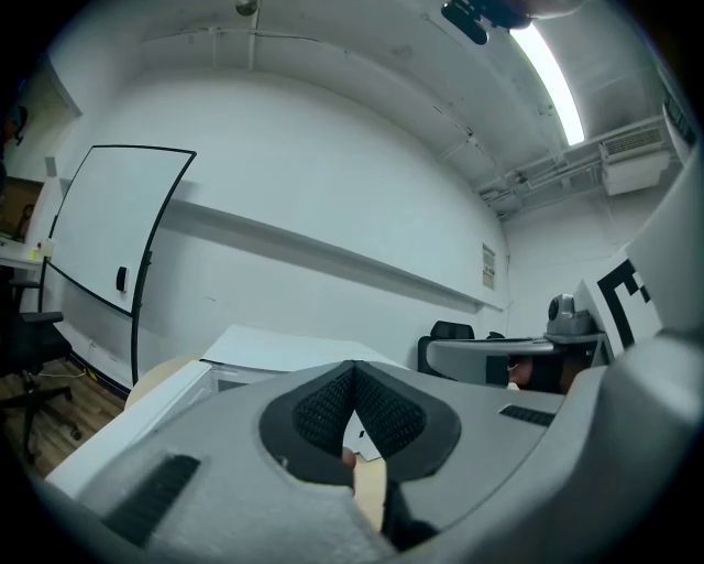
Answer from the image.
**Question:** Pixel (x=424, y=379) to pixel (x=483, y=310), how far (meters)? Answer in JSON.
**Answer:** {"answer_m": 2.478}

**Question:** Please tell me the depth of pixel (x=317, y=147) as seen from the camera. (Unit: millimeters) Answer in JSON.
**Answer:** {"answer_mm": 1008}

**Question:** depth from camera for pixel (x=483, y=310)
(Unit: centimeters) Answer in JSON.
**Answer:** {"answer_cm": 185.0}

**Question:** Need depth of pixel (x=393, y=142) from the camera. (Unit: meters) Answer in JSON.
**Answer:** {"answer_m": 1.324}

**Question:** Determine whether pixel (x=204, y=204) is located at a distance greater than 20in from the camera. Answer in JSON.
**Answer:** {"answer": true}

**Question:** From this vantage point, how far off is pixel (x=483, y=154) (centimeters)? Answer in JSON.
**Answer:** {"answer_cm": 134.4}

